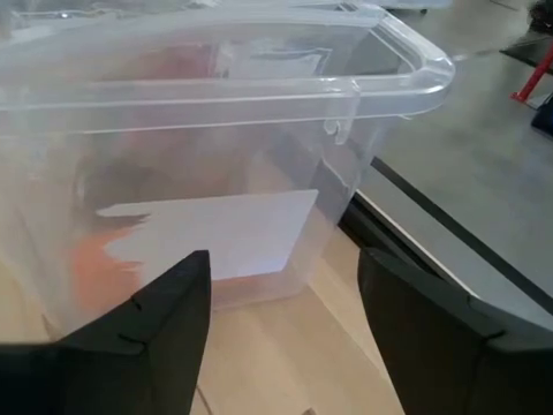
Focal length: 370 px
[INFO] depth to pixel (452, 327): 6.8 cm
[INFO] more remote of pixel (424, 165) and pixel (218, 360): Pixel (424, 165)
[INFO] pixel (365, 389) z distance from camera: 21.0 cm
[INFO] viewer distance to pixel (462, 112): 213.3 cm
[INFO] farther item, pixel (454, 173) vs pixel (324, 367): Pixel (454, 173)
[INFO] distance between pixel (218, 360) and pixel (324, 367): 6.0 cm
